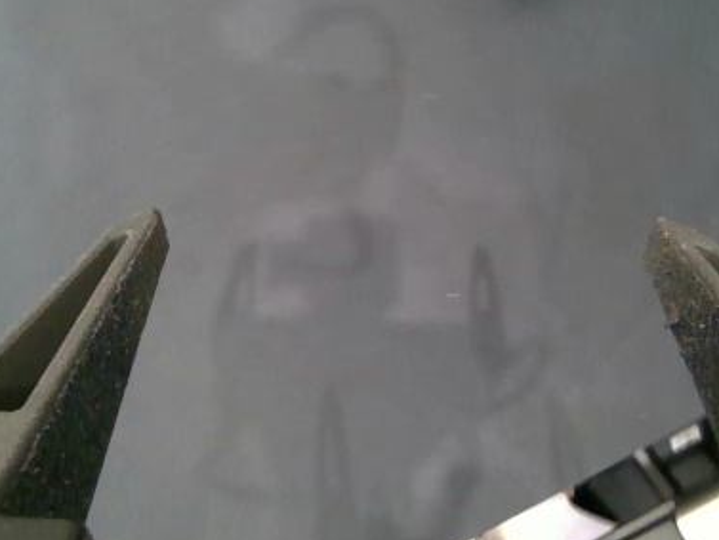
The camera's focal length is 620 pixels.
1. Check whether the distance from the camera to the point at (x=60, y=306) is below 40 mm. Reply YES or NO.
NO
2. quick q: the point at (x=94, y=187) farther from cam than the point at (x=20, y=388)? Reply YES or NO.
YES
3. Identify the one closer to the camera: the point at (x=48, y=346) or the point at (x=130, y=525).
The point at (x=48, y=346)
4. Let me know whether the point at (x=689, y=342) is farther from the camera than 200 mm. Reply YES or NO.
NO
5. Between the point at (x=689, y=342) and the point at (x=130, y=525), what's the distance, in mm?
Around 269 mm
